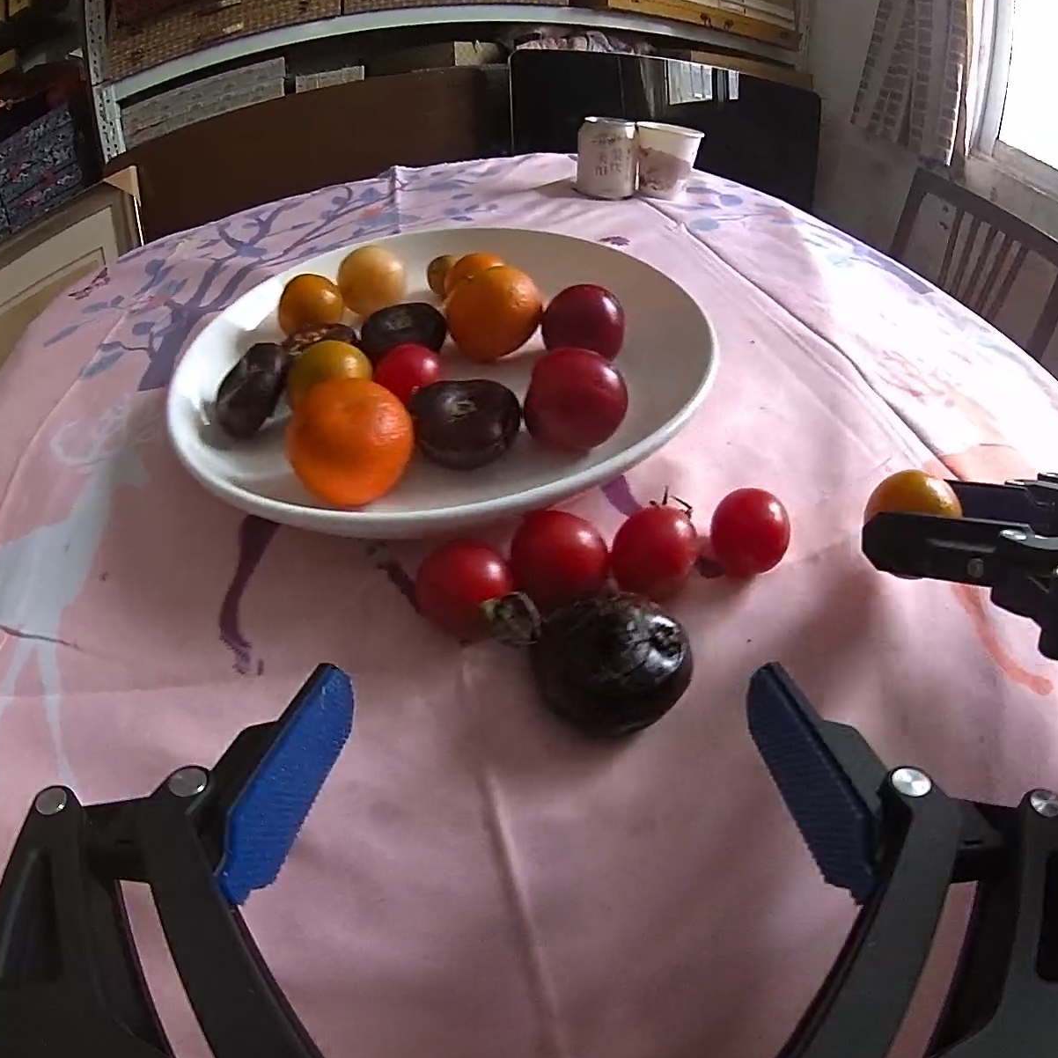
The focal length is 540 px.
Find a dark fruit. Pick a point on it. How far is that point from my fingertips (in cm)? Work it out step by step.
Where the fingertips would meet: pixel (547, 668), depth ≈ 13.1 cm
Dark fruit: pixel (614, 661), depth ≈ 13.4 cm
Ahead = object depth - fingertip depth = 13.4 - 13.1 = 0.3 cm
Right of the fingertips ≈ 1.7 cm
Down from the fingertips ≈ -0.1 cm
Distance = √(ahead² + right² + down²) = √(0.3² + 1.7² + (-0.1)²) = 1.7 cm
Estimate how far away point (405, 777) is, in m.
0.133
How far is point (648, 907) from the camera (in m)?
0.109
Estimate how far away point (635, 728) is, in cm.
13.5
